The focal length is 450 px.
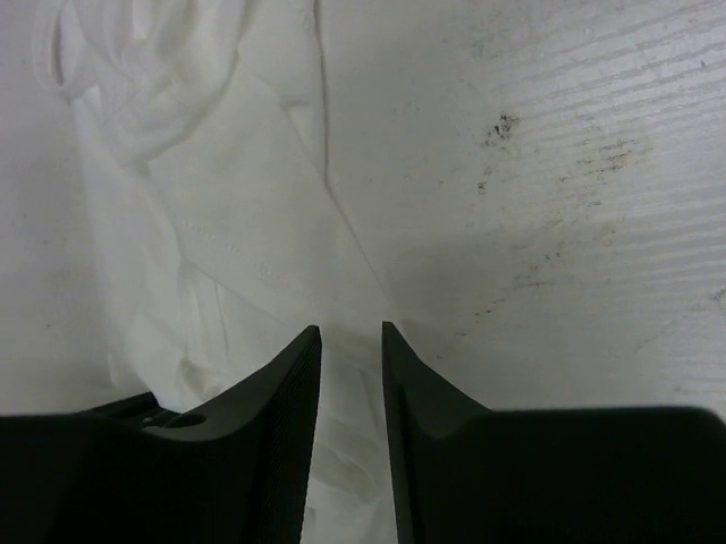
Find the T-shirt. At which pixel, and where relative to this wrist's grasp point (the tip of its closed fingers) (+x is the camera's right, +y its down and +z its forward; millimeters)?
[214, 227], offset (-56, -39, 33)

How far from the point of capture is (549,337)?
138mm

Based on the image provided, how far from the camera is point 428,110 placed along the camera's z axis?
0.465 ft

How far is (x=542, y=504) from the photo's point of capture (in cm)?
3.0

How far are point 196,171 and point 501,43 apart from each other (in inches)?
4.87

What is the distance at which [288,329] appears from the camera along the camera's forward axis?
0.18m

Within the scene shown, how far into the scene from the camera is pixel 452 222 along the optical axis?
14.5 centimetres

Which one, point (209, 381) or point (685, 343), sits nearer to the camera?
point (685, 343)

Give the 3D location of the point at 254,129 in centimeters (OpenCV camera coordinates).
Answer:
(-4.2, -5.6, 16.9)

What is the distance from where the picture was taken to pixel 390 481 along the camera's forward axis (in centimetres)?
17.1

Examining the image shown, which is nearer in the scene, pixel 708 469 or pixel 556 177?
pixel 708 469

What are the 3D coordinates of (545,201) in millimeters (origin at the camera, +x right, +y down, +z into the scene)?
(53, -22, 132)

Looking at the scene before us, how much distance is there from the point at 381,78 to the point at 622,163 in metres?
0.08

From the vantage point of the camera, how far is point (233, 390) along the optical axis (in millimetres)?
92

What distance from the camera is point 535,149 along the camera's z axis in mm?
130

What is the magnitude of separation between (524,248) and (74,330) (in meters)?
0.24

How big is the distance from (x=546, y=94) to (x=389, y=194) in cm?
5.6

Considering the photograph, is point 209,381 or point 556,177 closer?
point 556,177
